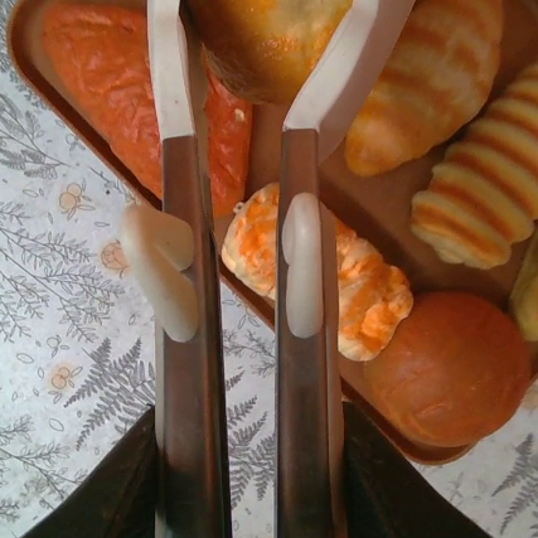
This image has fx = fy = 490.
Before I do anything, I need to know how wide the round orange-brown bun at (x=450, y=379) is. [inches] 3.2 inches.
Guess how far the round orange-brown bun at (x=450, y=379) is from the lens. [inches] 10.4 inches.
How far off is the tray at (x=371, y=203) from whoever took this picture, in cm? 30.3 centimetres.
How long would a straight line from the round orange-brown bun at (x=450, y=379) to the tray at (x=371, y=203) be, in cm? 11.2 centimetres.
